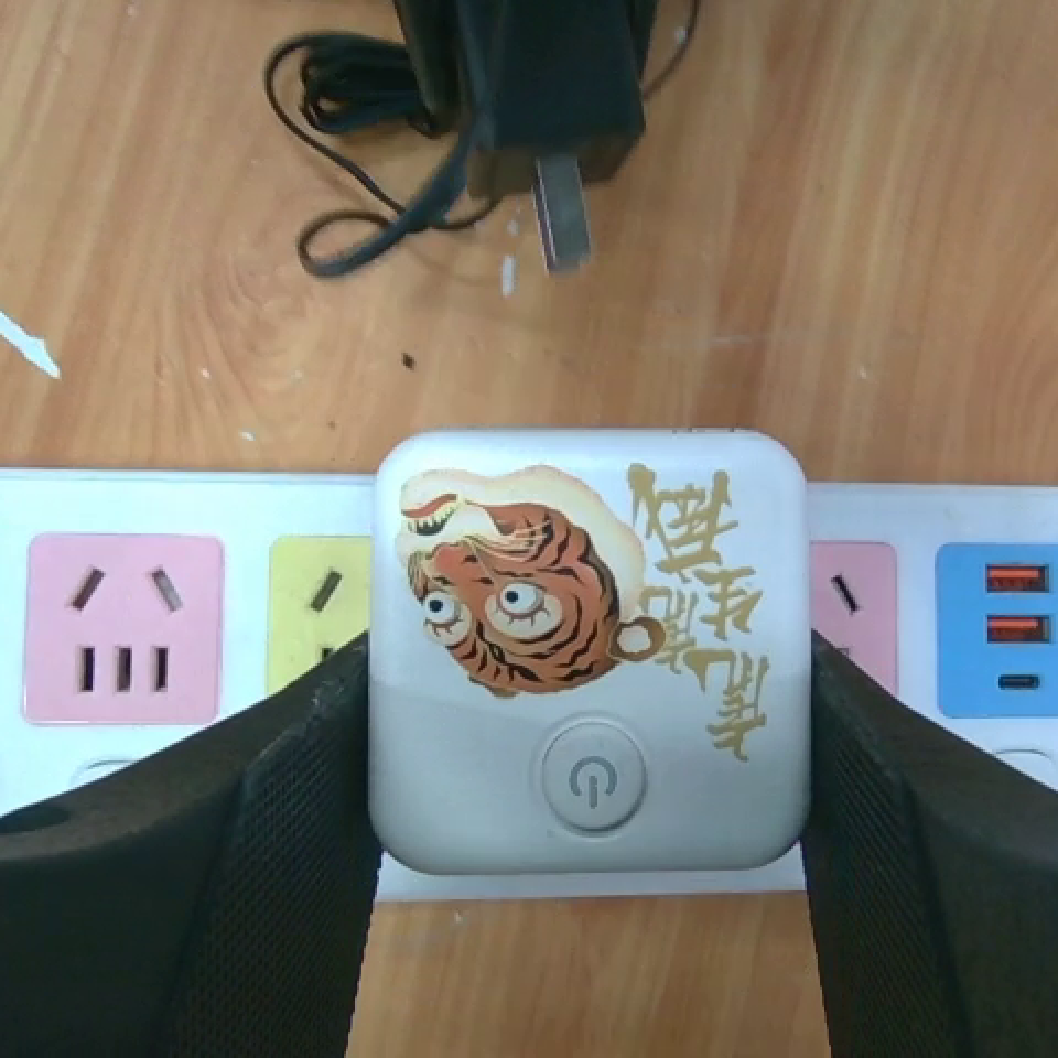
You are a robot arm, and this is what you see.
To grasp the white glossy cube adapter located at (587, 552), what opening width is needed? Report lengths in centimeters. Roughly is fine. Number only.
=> 5
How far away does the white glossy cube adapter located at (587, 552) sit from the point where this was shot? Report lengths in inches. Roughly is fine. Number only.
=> 5
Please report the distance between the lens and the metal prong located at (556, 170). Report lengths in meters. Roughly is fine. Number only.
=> 0.14
